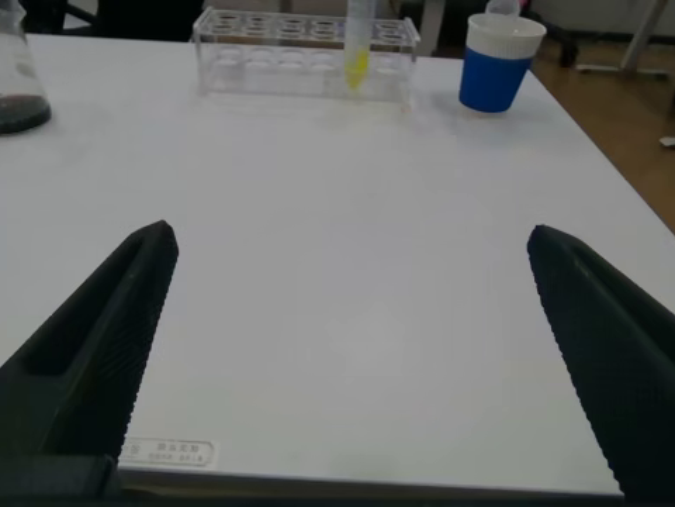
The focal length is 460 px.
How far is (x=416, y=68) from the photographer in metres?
0.613

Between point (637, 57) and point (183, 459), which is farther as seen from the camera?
point (637, 57)

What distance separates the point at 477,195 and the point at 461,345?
167mm

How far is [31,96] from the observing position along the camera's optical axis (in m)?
0.416

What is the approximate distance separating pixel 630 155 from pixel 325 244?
7.034 feet

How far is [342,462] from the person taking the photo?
0.223m

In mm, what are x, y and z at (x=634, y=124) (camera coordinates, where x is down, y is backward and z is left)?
(-620, -2248, -1431)

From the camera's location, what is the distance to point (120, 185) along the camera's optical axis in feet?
1.233

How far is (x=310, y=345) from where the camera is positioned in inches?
10.75

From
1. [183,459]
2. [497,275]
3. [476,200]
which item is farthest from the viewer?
[476,200]

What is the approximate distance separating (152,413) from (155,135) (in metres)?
0.300

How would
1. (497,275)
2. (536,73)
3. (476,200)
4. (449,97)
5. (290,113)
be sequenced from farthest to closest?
(536,73) > (449,97) > (290,113) > (476,200) > (497,275)

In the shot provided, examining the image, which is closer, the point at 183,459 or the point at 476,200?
the point at 183,459

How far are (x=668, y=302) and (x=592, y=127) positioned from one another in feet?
7.203

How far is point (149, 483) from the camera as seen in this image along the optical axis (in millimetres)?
219

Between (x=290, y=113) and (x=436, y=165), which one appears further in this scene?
(x=290, y=113)

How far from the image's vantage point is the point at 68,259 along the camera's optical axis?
1.012 feet

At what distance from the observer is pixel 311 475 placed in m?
0.216

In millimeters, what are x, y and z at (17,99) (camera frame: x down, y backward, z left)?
(-142, -407, 296)

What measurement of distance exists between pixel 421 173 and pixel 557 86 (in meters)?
2.537

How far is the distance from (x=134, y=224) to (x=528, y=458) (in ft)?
0.987

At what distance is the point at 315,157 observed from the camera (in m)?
0.430

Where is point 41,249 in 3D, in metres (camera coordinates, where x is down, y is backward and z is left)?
(-0.003, -0.313, 0.210)
